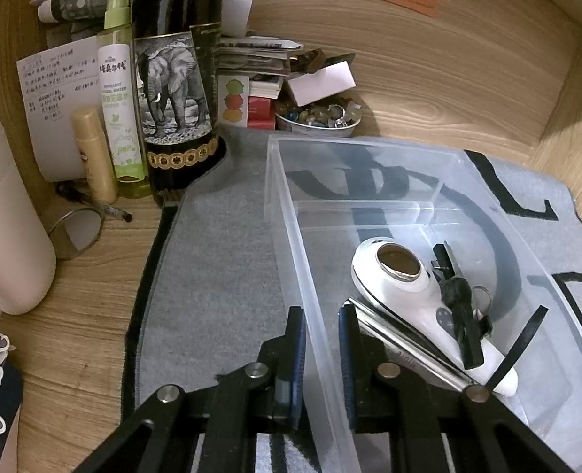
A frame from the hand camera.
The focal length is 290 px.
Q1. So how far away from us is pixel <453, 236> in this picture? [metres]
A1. Roughly 0.225 m.

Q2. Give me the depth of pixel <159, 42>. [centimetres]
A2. Roughly 14.7 cm.

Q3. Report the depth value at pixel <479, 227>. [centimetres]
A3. Roughly 19.1 cm.

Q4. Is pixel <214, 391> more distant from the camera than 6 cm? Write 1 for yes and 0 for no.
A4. 1

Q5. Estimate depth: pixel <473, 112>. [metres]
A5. Roughly 0.379 m.

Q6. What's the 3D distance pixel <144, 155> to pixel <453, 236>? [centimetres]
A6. Roughly 27.9 cm.

